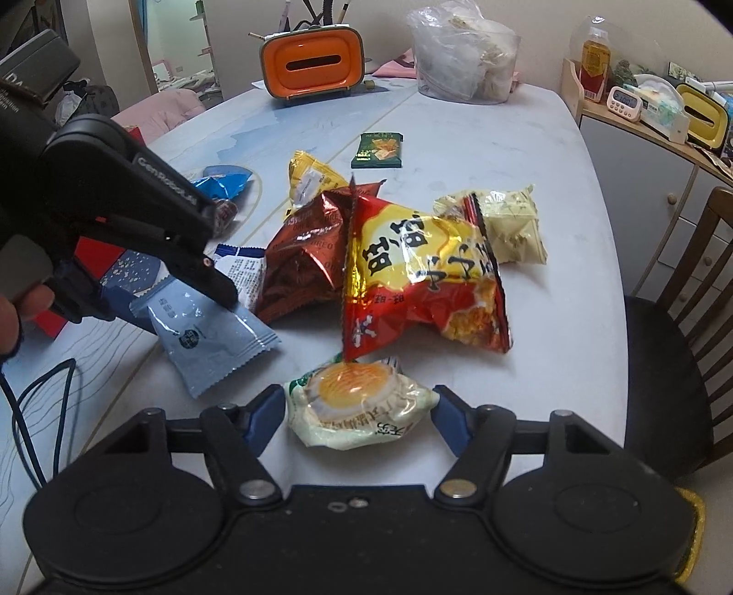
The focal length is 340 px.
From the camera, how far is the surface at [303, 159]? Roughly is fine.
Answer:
27 cm
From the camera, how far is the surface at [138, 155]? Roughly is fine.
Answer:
10 cm
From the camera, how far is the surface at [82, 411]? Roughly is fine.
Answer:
18 cm
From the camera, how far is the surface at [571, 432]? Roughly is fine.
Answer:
8 cm
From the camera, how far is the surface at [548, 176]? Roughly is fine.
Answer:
32 cm
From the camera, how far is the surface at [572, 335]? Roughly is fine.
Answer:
19 cm
